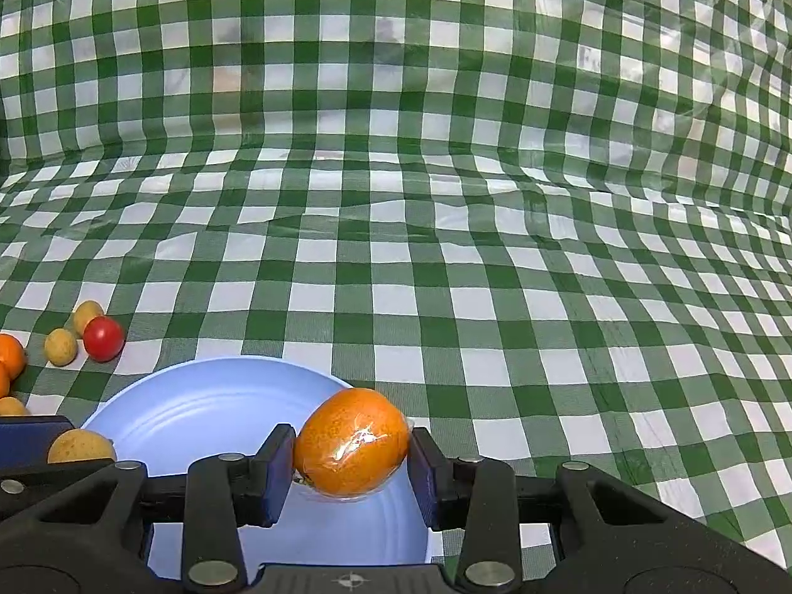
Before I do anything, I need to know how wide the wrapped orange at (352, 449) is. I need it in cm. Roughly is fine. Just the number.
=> 3
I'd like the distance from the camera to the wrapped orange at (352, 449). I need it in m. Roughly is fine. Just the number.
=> 0.13
